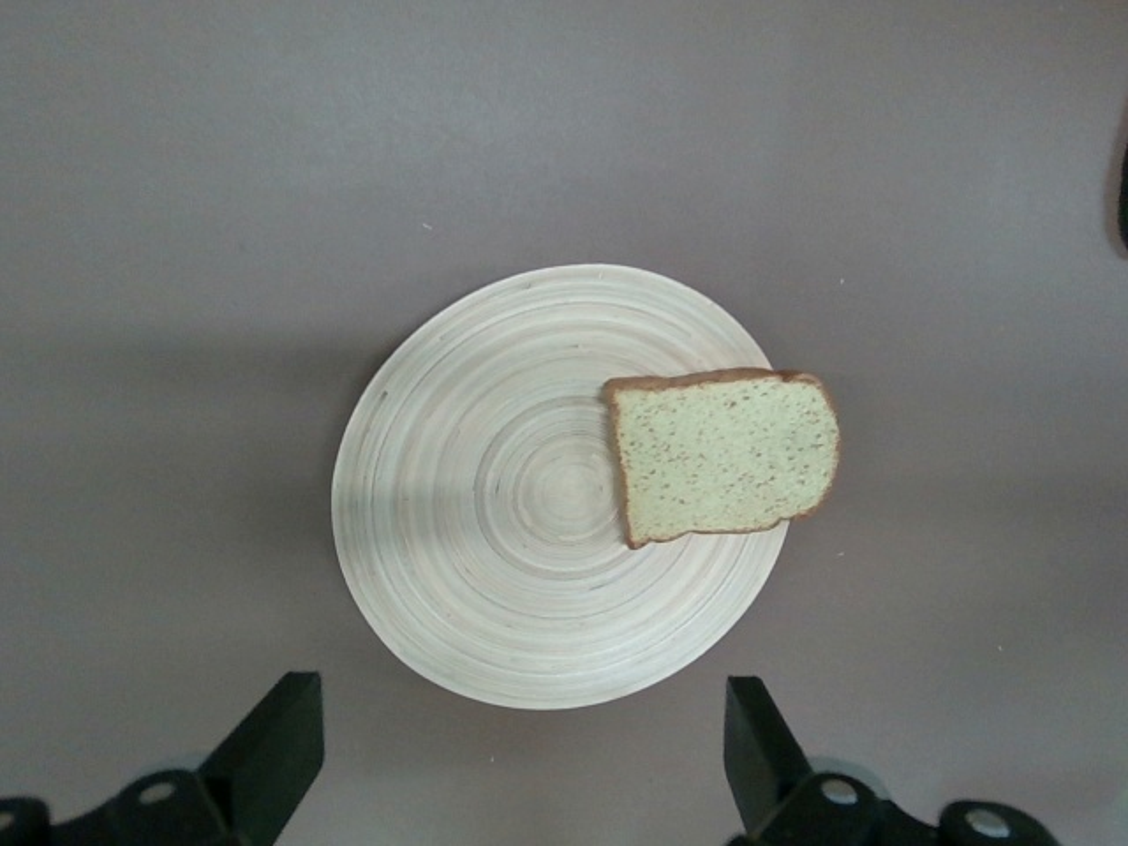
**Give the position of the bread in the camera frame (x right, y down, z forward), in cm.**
(9.9, 1.3, 43.8)

